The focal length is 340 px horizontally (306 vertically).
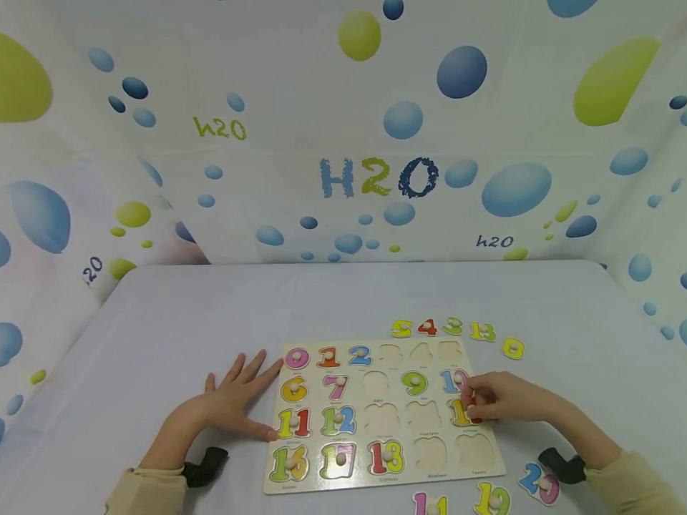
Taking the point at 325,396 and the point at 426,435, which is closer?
the point at 426,435

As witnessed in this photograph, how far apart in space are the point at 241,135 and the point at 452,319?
482 millimetres

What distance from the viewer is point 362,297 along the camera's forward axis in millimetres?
660

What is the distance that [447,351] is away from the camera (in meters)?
0.550

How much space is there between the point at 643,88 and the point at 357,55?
0.512m

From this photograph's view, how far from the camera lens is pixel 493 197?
0.612 metres

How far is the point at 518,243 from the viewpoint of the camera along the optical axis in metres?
0.726

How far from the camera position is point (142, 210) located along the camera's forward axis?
0.672 m

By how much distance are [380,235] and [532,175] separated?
30.0 centimetres

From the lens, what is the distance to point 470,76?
0.446 meters

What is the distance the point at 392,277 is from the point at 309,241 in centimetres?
18.8

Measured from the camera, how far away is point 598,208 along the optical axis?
2.253ft

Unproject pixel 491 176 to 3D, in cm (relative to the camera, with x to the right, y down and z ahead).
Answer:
(26.1, -15.8, 58.4)

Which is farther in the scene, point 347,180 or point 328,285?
point 328,285

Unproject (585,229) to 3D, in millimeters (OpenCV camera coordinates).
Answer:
(535, -69, 714)

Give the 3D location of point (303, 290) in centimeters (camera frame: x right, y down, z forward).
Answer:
(-7.7, 7.3, 69.2)

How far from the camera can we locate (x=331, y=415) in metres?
0.476

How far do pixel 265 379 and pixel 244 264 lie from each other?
0.326 m

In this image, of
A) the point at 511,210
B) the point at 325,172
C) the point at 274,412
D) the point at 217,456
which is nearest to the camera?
the point at 217,456

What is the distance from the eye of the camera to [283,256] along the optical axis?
74.2 cm

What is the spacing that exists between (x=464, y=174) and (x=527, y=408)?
40.4 cm

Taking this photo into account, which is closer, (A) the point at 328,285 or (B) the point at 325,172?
(B) the point at 325,172

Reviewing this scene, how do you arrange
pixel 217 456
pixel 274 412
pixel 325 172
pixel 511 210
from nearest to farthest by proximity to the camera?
pixel 217 456 < pixel 274 412 < pixel 325 172 < pixel 511 210
